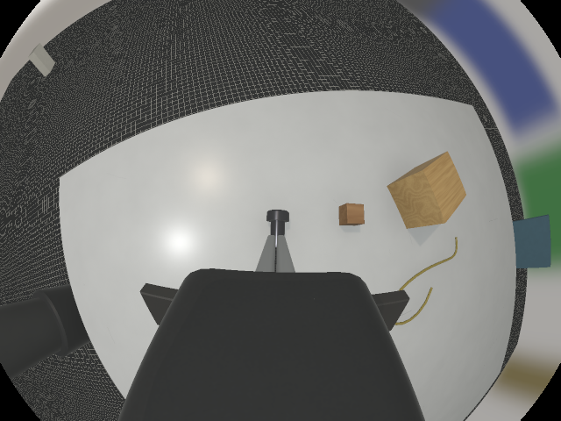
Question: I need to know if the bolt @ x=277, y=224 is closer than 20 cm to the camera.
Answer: Yes.

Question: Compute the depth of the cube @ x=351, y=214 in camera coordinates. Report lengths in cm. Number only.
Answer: 16.5

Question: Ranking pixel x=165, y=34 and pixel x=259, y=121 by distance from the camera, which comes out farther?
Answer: pixel x=165, y=34

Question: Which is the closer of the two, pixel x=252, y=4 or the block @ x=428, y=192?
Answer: block @ x=428, y=192

